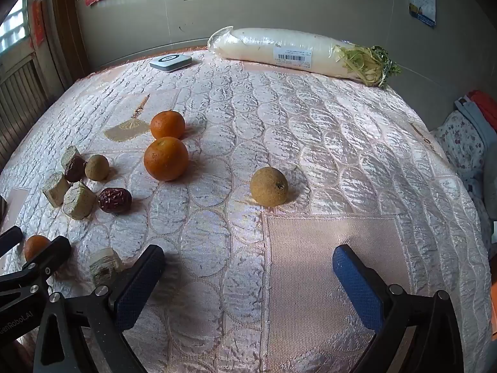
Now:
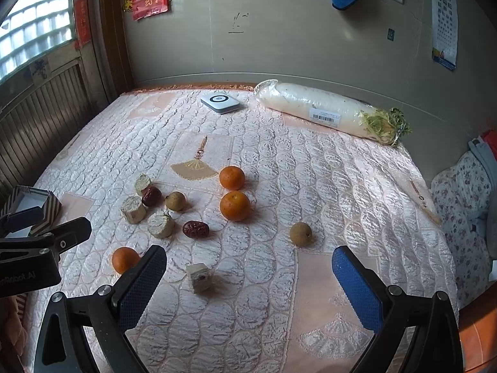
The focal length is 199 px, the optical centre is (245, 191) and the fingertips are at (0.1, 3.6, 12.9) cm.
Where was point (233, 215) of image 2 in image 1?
[161, 171]
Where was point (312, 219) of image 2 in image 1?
[287, 166]
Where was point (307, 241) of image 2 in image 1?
[280, 197]
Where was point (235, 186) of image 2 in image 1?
[171, 135]
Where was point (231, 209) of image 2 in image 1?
[155, 161]
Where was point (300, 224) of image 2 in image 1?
[264, 169]
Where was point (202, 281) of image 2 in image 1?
[105, 277]
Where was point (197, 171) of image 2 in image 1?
[131, 130]
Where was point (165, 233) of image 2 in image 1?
[81, 212]
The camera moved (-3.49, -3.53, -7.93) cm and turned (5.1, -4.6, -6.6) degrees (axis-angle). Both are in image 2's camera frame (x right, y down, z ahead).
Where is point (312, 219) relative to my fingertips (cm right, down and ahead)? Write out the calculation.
Match in image 1: (287, 166)
Lens distortion: small
With the camera's turn undone = (287, 166) rotated by (-5.1, 4.6, 6.6) degrees = (305, 189)
Parallax in y = 189 − 219 = -30 px
Pixels from centre = 189 − 191 = -2 px
Depth = (focal length × move down − pixels from centre × move ahead) / parallax = (199 × (-3.53) − (-2) × (-7.93)) / (-30) = (-702.47 − 15.86) / (-30) = -718.33 / (-30) = 23.9 cm
Right of the camera ≈ 8.4 cm
Down from the camera ≈ 3.5 cm
Offset = (right, down, depth) − fingertips = (8.4, 3.5, 23.9) − (0.1, 3.6, 12.9) = (8.3, -0.1, 11.0) cm
Is that point where the fingertips would close? no
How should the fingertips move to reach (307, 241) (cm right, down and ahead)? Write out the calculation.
Match in image 1: (280, 197)
Lens distortion: too large to triangulate
Estimated depth ≈ 19.6 cm
Right of the camera ≈ 6.5 cm
Down from the camera ≈ 5.2 cm
Offset = (right, down, depth) − fingertips = (6.5, 5.2, 19.6) − (0.1, 3.6, 12.9) = (6.4, 1.6, 6.7) cm
Is that point where the fingertips would close? no
